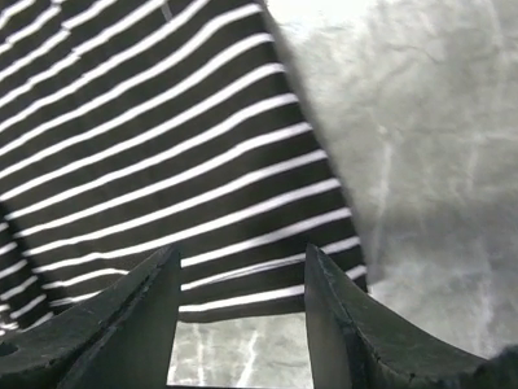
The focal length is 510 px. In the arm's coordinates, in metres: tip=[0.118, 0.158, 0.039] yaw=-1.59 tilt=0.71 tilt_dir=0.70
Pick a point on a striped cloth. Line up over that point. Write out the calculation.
Striped cloth: pixel (65, 104)
Going straight down, the gripper lands at: (286, 227)
Gap right in the image ≈ -0.104 m
Gap up in the image ≈ 0.033 m
Image right, in the arm's axes = (cos(yaw), sin(yaw)) = (cos(-1.59), sin(-1.59)) = (-0.019, -1.000)
Image up, in the arm's axes = (-sin(yaw), cos(yaw)) = (1.000, -0.019)
Move = gap right × image right + gap up × image up = -0.104 × (-0.019, -1.000) + 0.033 × (1.000, -0.019) = (0.035, 0.103) m
Target = tip + move = (0.118, 0.158) + (0.035, 0.103) = (0.153, 0.261) m
Length of the move = √(0.035² + 0.103²) = 0.109 m
Lined up to begin with (within 0.02 m)? 0.109 ≥ 0.02, so no
